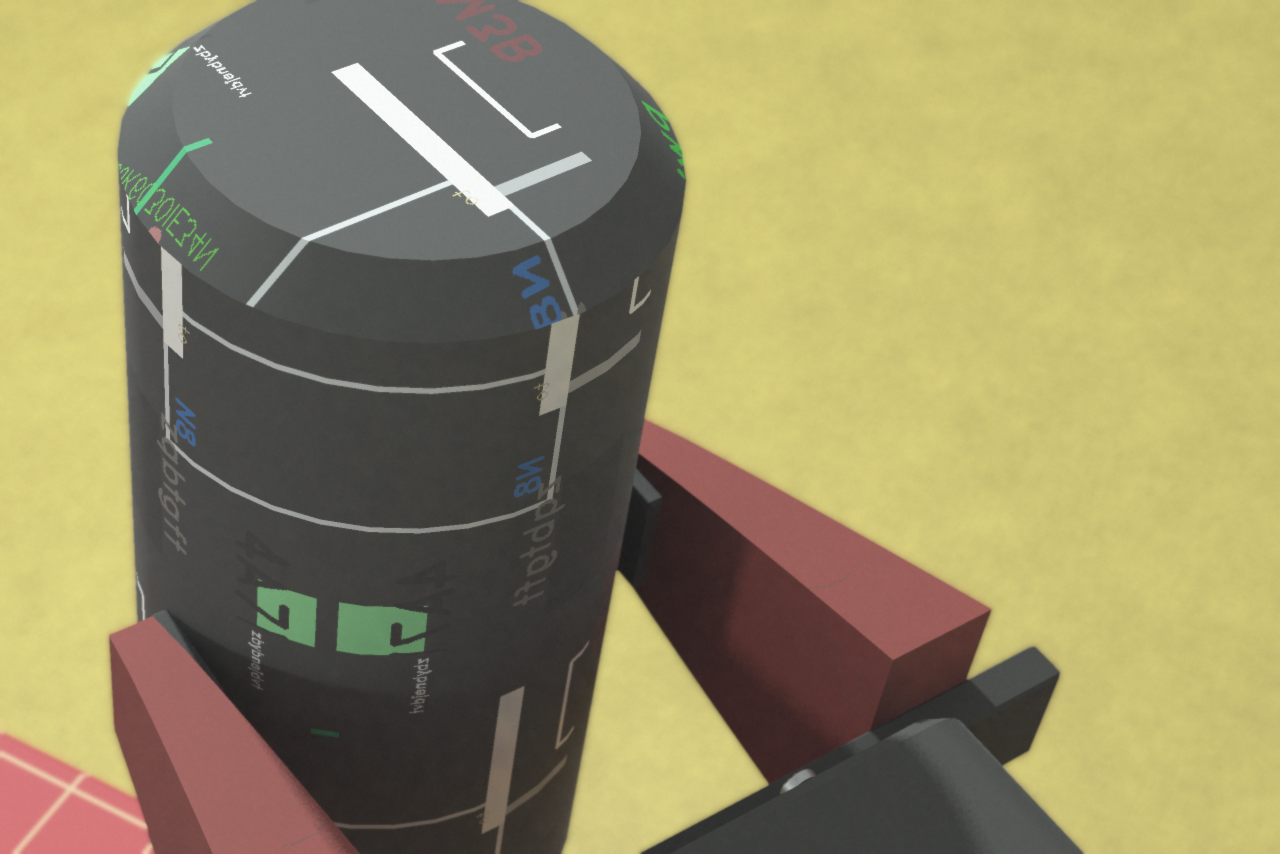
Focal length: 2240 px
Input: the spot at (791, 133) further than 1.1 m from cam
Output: yes
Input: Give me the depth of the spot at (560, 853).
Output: 0.33 m
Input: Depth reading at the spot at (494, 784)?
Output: 0.29 m
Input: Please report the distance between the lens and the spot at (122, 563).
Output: 1.81 m
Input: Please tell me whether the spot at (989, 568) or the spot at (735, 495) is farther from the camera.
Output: the spot at (989, 568)
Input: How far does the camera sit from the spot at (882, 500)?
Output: 1.81 m
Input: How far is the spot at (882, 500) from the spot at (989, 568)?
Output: 0.11 m
